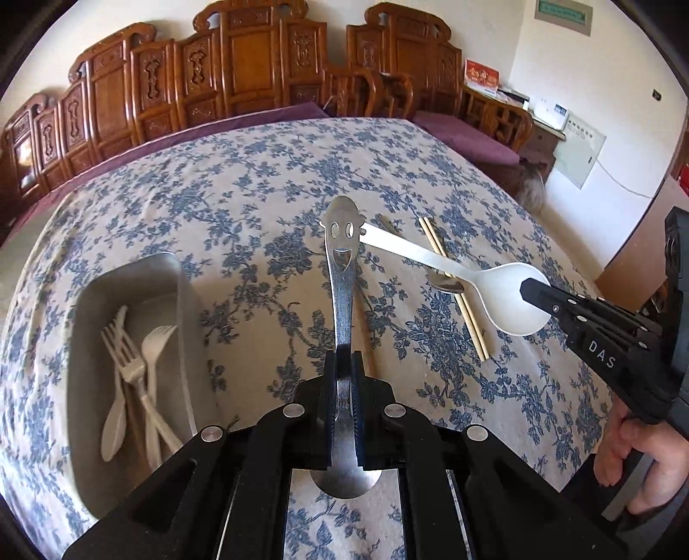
How much further away from here is point (290, 289) than point (541, 295)?
a: 4 inches
b: 26 inches
c: 13 inches
d: 7 inches
a
If you stretched a string from point (439, 243) straight to point (541, 295), how long would it be?
a: 11 inches
b: 6 inches
c: 4 inches
b
Is the distance from the camera to point (439, 243) greater than the distance to point (449, 362)?
a: No
b: Yes
b
I want to know how far point (449, 362) is from point (544, 383).
a: 5 inches
b: 8 inches
a
